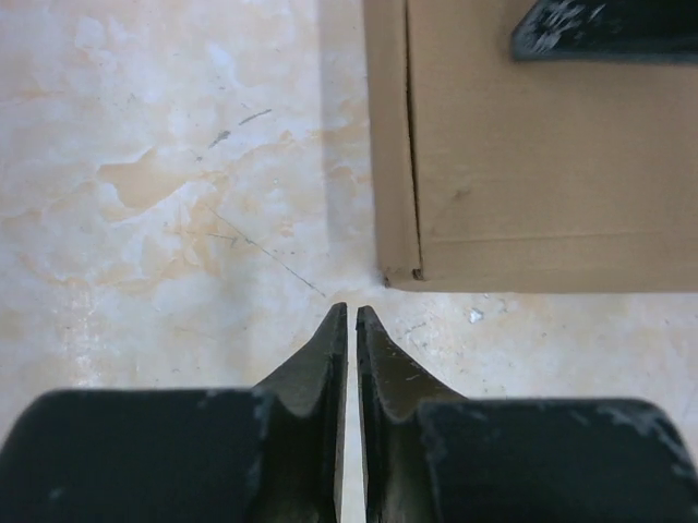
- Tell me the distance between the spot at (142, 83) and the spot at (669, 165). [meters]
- 0.263 meters
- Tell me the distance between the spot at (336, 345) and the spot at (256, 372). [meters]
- 0.137 meters
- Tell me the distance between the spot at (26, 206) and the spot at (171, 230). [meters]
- 0.069 meters
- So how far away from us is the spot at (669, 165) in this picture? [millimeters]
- 195 millimeters
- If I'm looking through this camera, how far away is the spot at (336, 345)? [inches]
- 4.3 inches
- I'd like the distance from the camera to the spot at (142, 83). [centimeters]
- 22.1 centimeters
